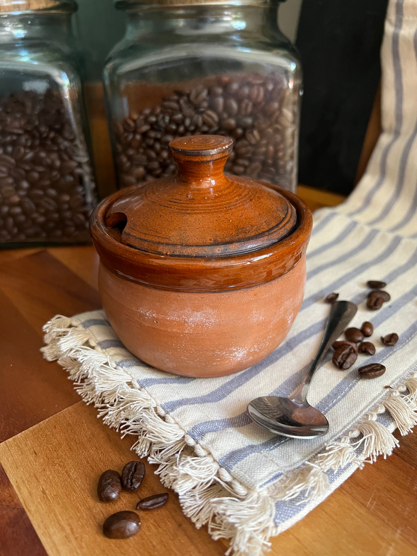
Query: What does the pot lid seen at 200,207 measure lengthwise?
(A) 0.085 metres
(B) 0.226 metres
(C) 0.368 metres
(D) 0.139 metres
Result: (A) 0.085 metres
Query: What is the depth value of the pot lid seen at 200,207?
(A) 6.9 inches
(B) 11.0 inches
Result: (B) 11.0 inches
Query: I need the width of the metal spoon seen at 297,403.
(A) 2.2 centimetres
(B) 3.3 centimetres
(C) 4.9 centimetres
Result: (B) 3.3 centimetres
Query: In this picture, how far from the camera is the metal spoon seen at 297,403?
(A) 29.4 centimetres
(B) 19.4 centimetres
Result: (A) 29.4 centimetres
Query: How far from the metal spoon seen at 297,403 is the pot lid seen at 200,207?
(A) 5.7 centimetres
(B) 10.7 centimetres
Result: (B) 10.7 centimetres
